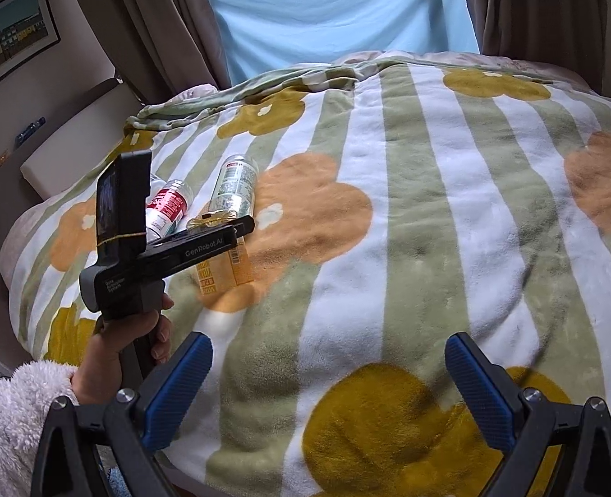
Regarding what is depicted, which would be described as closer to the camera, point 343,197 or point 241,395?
point 241,395

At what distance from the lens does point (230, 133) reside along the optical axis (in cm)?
63.0

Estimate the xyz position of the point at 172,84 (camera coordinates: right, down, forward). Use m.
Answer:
(-0.614, -0.735, 0.984)

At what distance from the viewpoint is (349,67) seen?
624 millimetres

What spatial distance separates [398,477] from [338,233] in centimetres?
25.4

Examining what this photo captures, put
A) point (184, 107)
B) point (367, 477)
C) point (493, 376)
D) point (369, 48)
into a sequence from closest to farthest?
point (493, 376) < point (367, 477) < point (184, 107) < point (369, 48)

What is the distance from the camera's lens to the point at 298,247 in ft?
1.049

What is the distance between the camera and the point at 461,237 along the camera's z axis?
25.1cm

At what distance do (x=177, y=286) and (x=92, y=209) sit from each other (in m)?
0.498

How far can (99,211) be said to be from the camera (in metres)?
0.192

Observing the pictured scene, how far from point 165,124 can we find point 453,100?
88.0 cm

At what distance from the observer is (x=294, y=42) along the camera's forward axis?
968mm

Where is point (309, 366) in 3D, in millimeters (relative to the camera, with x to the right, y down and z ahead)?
(2, 100, 221)

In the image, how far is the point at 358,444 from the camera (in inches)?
6.70

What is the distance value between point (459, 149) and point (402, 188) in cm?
13.3

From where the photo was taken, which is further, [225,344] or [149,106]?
[149,106]

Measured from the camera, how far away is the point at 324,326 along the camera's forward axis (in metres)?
0.233

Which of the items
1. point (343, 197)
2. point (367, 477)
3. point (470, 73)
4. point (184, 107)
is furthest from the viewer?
point (184, 107)

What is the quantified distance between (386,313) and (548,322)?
0.501 feet

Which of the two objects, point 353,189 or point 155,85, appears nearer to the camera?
point 353,189

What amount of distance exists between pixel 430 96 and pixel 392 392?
50.5 cm

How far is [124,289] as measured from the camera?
0.156m

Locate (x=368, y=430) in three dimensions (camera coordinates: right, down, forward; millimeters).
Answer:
(45, 138, 174)
